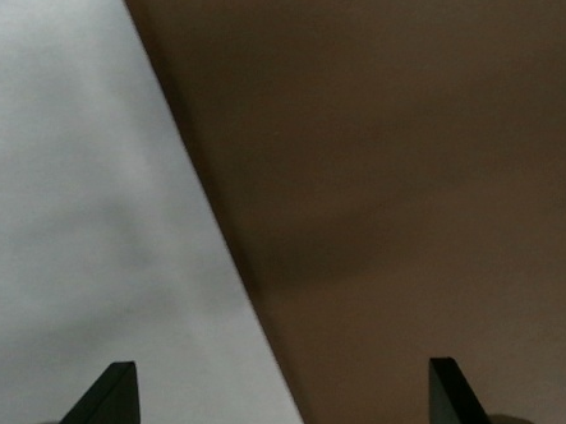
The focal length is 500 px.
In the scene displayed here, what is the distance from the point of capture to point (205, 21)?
0.664ft

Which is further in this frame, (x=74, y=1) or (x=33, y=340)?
(x=33, y=340)

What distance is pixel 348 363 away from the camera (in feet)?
0.893

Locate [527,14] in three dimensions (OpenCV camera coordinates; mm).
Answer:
(102, -83, 195)

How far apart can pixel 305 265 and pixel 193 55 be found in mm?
112

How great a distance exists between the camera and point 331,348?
269mm

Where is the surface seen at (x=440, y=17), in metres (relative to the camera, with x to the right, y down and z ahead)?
(0.065, -0.081, 0.198)

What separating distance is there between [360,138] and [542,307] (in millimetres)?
135

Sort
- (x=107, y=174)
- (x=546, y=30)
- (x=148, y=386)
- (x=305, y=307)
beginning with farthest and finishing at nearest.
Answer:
(x=148, y=386)
(x=305, y=307)
(x=107, y=174)
(x=546, y=30)

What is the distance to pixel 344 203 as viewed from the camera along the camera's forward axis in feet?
0.767

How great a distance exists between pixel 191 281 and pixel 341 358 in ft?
0.300

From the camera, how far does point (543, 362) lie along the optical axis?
0.268m

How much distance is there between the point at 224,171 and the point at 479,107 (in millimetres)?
119

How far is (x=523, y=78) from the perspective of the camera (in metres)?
0.206

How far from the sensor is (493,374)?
0.273 meters

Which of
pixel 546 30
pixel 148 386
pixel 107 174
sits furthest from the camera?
pixel 148 386

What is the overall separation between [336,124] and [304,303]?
95 mm

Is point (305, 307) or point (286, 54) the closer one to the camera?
point (286, 54)

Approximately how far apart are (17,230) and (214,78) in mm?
122

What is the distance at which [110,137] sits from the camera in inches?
8.80

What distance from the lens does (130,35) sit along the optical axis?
0.674 ft

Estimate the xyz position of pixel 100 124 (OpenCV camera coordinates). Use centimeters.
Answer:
(-8.0, -3.9, 22.1)
